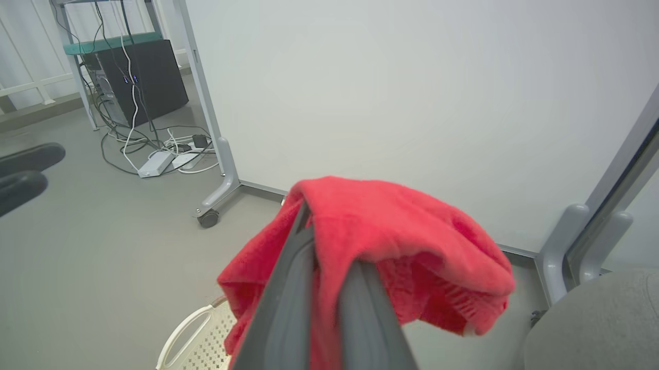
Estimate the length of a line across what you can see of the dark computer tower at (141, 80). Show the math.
Actual span: about 55.7 cm
Edges: (99, 92), (179, 70)
Apparent span = sqrt((179 - 99)^2 + (92 - 70)^2) = 83 px
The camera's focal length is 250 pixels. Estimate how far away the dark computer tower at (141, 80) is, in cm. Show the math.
Depth = focal length * actual span / apparent span = 250 * 55.7 / 83 = 167.8 cm
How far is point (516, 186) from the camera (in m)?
0.539
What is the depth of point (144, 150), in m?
1.324
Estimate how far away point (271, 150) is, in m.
0.777
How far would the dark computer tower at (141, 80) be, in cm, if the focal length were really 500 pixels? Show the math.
Depth = focal length * actual span / apparent span = 500 * 55.7 / 83 = 335.5 cm
